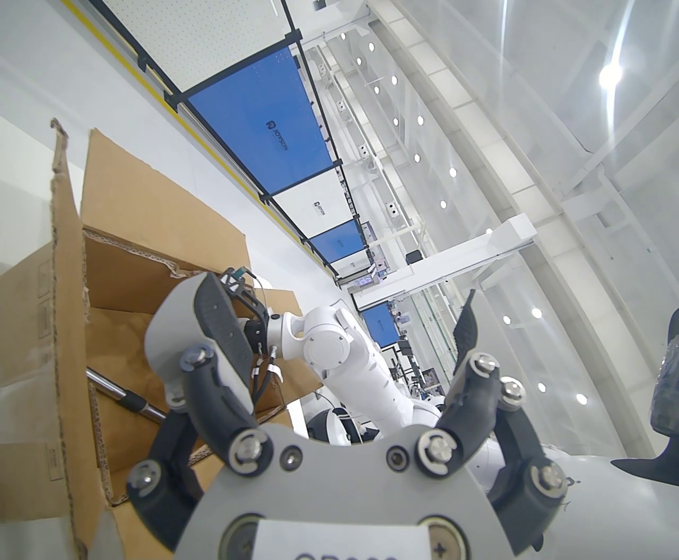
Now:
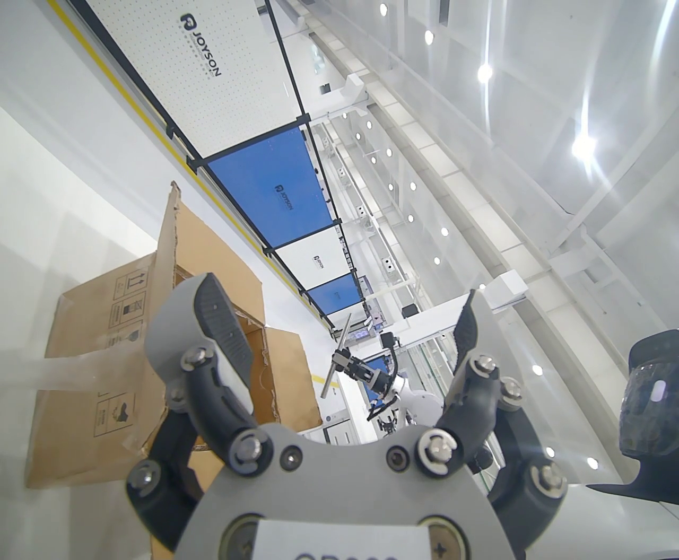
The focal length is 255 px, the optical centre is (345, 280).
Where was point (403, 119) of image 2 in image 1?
[410, 39]
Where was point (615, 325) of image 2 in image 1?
[621, 272]
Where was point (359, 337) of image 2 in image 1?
[363, 284]
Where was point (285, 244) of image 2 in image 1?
[282, 189]
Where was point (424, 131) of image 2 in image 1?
[434, 53]
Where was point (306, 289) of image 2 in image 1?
[308, 238]
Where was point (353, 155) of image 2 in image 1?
[353, 84]
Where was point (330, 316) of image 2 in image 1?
[333, 264]
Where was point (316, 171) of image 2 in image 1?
[312, 104]
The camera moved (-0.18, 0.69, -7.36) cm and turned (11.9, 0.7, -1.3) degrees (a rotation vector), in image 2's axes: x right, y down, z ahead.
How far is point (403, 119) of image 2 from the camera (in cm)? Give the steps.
In image 1: (410, 39)
Lens distortion: too large to triangulate
Depth by eye ≈ 648.9 cm
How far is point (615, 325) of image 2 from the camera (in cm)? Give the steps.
In image 1: (621, 272)
Lens distortion: too large to triangulate
Depth by eye ≈ 392.1 cm
